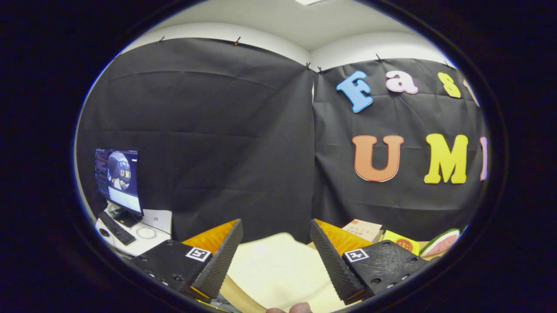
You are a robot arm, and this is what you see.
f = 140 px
Prompt: is the surface at (354,175) closer than 400 millimetres to the camera
Return a boolean.
Response: False

Prompt: The surface at (205,82) — depth? Give it in mm. A rough figure will do. Reply in plain English.
Response: Along the camera's viewing axis, the surface at (205,82) is 576 millimetres out.

Prompt: how about the surface at (194,114), is it farther than 300 millimetres from the camera
Return a boolean.
Response: True

Prompt: Which of the two, the surface at (180,189) or the surface at (367,194), is further from the camera? Reply in plain English.
Response: When the surface at (180,189) and the surface at (367,194) are compared by camera distance, the farther is the surface at (367,194).

Prompt: The surface at (183,142) vs the surface at (329,191), which is nearer the lens? Reply in plain English.
Response: Between the surface at (183,142) and the surface at (329,191), the one more in the foreground is the surface at (183,142).

Prompt: Between the surface at (367,194) and the surface at (205,82), how far is it? Give it in mm. A rough figure will do. Reply in plain English.
Response: The estimated distance from the surface at (367,194) to the surface at (205,82) is 1216 millimetres.

